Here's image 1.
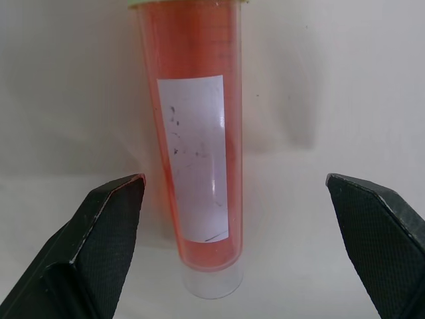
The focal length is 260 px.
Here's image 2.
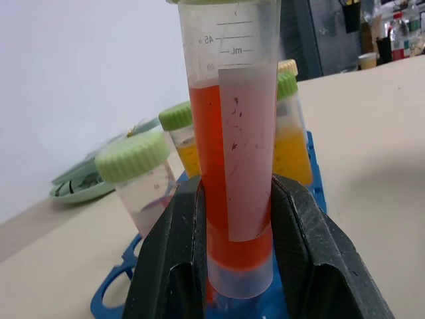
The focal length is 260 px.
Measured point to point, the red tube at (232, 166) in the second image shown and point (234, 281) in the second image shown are 5 cm apart.
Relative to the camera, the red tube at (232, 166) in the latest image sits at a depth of 8 cm.
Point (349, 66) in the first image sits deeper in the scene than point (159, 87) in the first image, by 2 cm.
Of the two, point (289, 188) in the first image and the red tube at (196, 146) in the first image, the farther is point (289, 188) in the first image.
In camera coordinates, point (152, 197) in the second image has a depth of 12 cm.
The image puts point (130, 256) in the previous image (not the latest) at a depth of 9 cm.
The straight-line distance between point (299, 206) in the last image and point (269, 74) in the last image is 4 cm.
